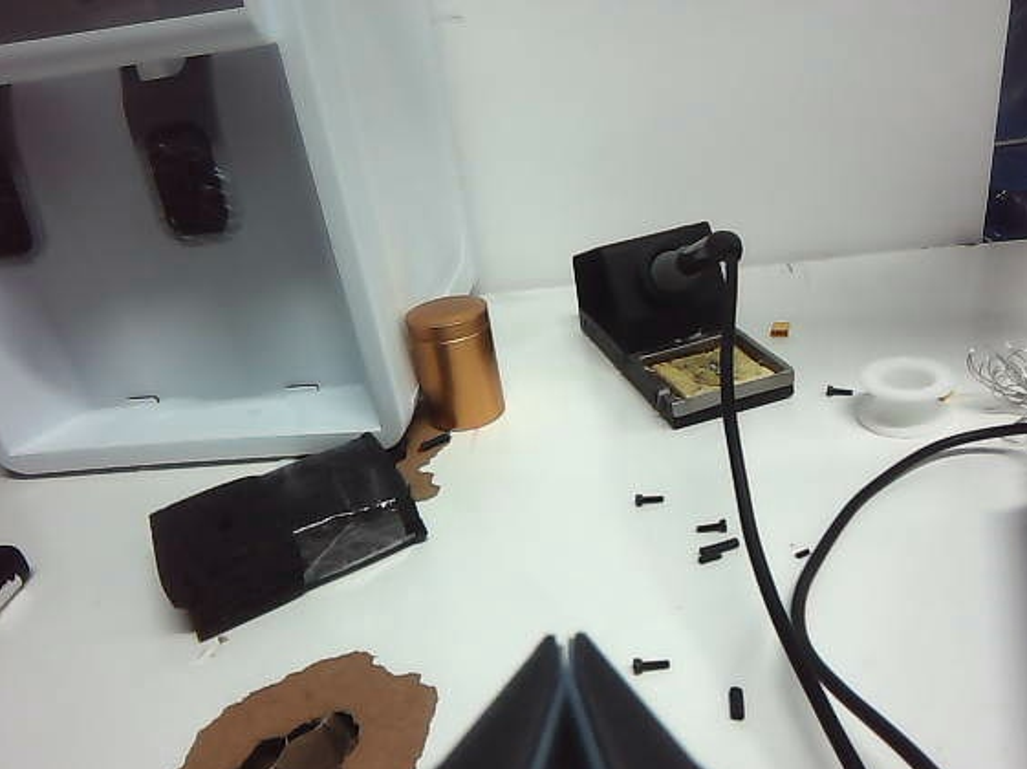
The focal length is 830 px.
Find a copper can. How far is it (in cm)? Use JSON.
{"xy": [453, 348], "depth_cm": 44.7}
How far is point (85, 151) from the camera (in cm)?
40.8
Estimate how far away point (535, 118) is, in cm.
59.8
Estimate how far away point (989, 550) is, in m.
0.335
